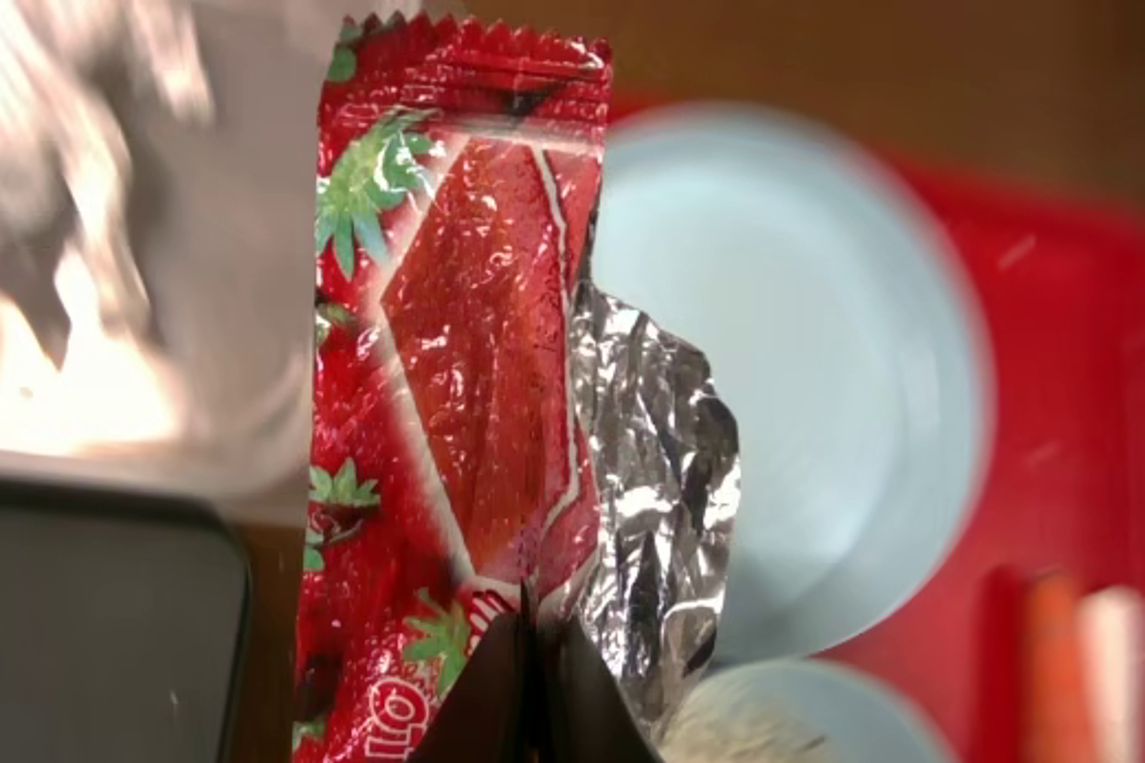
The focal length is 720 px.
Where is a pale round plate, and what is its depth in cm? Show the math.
Location: (770, 242)
Opposite edges: (724, 105), (890, 613)
Size in pixels = √((890 - 724)² + (613 - 105)²) = 534 px
True size ≈ 19.4 cm
Distance from the camera = focal length · true size / size in pixels = 720 · 19.4 / 534 = 26.2 cm
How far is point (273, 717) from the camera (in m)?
0.210
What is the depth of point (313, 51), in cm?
23.8
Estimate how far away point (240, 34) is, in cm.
23.5
